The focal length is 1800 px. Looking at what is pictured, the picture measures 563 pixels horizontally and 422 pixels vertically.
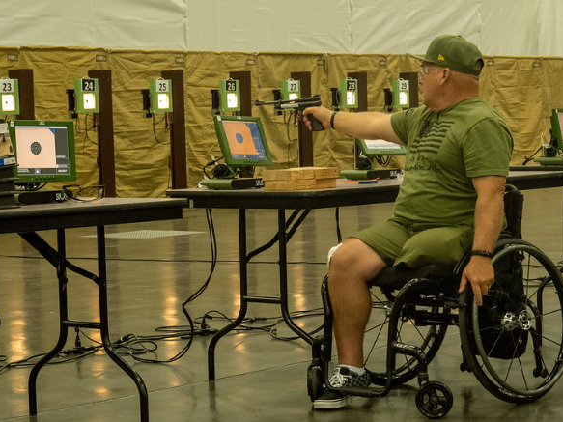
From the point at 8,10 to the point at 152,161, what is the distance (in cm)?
320

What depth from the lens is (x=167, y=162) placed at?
76.5 ft

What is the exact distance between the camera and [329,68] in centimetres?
2575

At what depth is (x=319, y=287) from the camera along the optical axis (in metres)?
11.9

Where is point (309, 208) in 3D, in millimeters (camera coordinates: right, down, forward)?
(113, -12, 7295)

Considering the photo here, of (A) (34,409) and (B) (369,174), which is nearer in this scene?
(A) (34,409)

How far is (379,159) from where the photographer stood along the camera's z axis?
36.7 ft

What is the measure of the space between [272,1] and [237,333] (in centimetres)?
1600

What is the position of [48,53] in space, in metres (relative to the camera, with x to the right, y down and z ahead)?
(-2.75, -1.86, 21.29)

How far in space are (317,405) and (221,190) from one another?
5.66 ft

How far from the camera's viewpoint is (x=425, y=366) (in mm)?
6140

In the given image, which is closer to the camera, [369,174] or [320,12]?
[369,174]

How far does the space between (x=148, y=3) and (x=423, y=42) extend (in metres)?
6.40

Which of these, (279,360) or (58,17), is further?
(58,17)

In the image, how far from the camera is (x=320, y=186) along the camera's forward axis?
769cm

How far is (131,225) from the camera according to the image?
20.8 m

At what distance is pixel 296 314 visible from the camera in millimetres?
10128

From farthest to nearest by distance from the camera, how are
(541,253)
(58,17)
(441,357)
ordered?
(58,17) → (441,357) → (541,253)

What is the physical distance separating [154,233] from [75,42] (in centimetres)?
381

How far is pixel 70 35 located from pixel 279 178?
14.5 metres

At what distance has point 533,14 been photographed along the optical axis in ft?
100

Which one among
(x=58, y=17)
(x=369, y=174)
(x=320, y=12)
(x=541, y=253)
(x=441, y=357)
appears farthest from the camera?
(x=320, y=12)

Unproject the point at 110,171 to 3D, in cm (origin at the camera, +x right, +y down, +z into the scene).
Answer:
(-194, -45, 2046)
